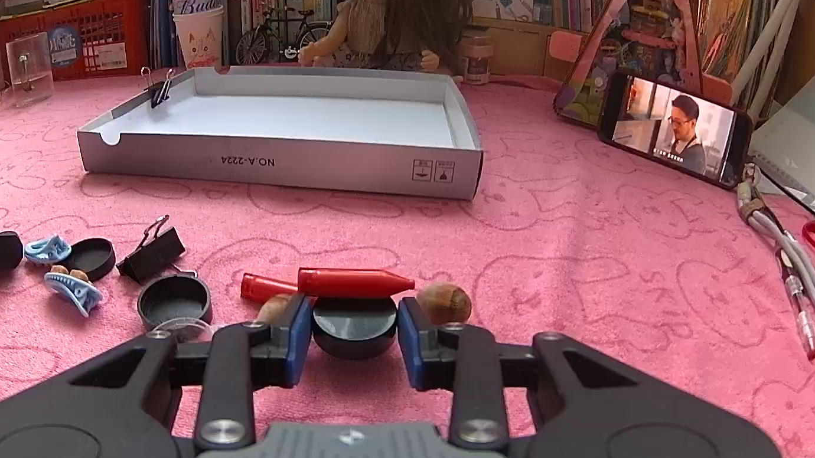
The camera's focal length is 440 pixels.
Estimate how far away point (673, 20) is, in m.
0.34
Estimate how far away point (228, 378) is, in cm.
7.2
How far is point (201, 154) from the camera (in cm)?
28.8
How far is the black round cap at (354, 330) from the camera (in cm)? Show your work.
Actual size ~ 2.2 cm
Edge pixels: (354, 298), (354, 360)
Size in the image = 360 - 298 = 62 px
Depth = focal length * actual size / size in the image = 440 * 2.2 / 62 = 15.6 cm
